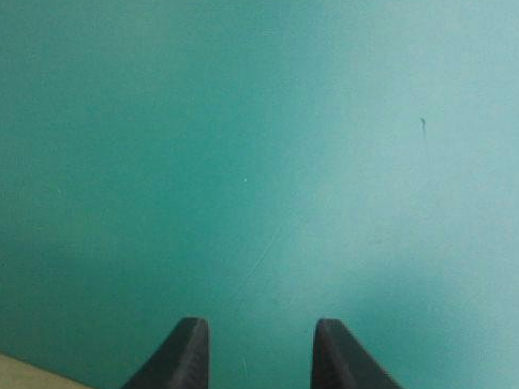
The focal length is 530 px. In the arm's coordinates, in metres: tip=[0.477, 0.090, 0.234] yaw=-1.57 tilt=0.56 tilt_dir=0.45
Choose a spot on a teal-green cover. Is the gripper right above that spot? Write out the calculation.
Teal-green cover: pixel (263, 161)
Where the gripper would land: (333, 323)
Error right in the image ≈ -0.039 m
Error up in the image ≈ 0.086 m
Image right, in the arm's axes = (cos(yaw), sin(yaw)) = (cos(-1.57), sin(-1.57)) = (0.001, -1.000)
Image up, in the arm's axes = (-sin(yaw), cos(yaw)) = (1.000, 0.001)
Move = error right × image right + error up × image up = -0.039 × (0.001, -1.000) + 0.086 × (1.000, 0.001) = (0.086, 0.039) m
Goal = tip + move = (0.477, 0.090) + (0.086, 0.039) = (0.563, 0.129) m
Distance to move = √(0.086² + 0.039²) = 0.094 m
Lined up (within 0.02 m)? 0.094 ≥ 0.02, so no
